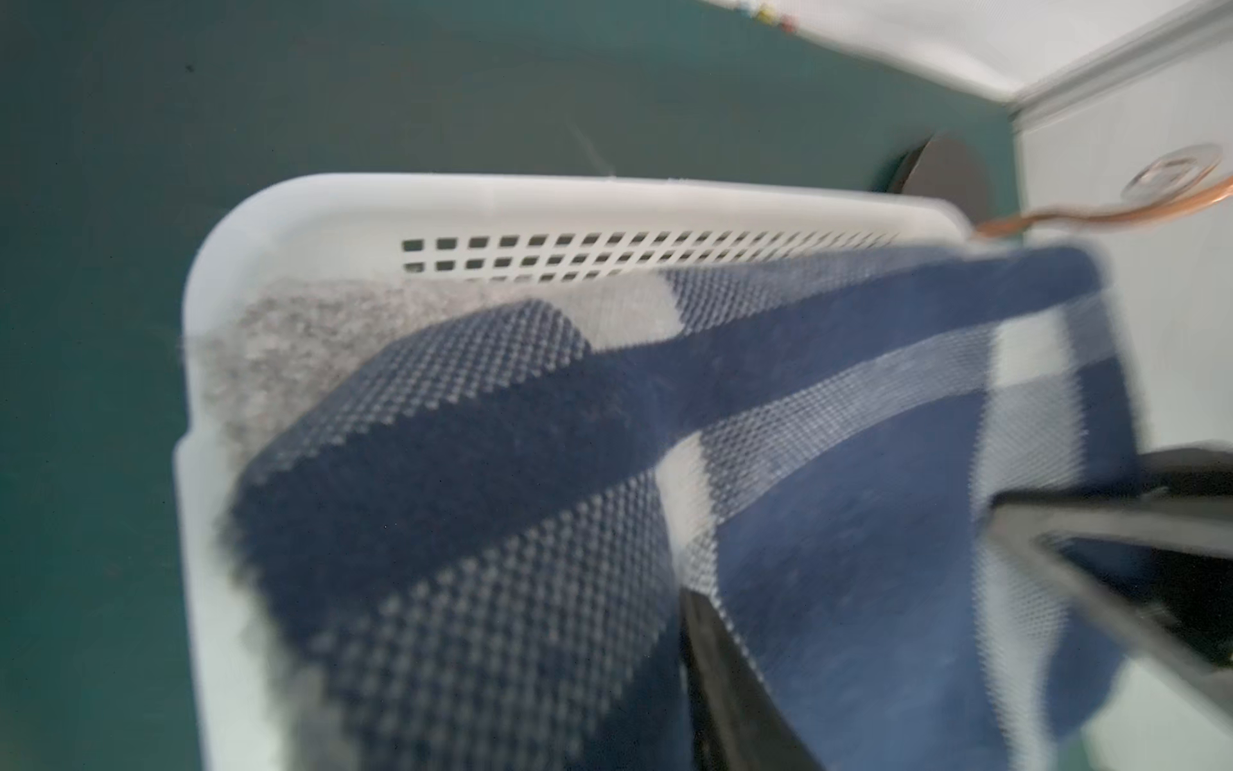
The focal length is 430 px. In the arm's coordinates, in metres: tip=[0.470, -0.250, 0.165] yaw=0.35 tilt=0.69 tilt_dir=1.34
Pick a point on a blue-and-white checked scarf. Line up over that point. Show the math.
Blue-and-white checked scarf: pixel (867, 466)
Where the gripper would land: (496, 506)
Error right in the image ≈ 0.082 m
Error up in the image ≈ 0.030 m
Image right, in the arm's axes = (cos(yaw), sin(yaw)) = (cos(0.35), sin(0.35)) = (0.939, 0.343)
Image up, in the arm's axes = (-sin(yaw), cos(yaw)) = (-0.343, 0.939)
Move = error right × image right + error up × image up = 0.082 × (0.939, 0.343) + 0.030 × (-0.343, 0.939) = (0.067, 0.056) m
Goal = tip + move = (0.470, -0.250) + (0.067, 0.056) = (0.537, -0.194) m
Distance to move = √(0.067² + 0.056²) = 0.087 m
Lined up before moving (within 0.02 m)? 0.087 ≥ 0.02, so no
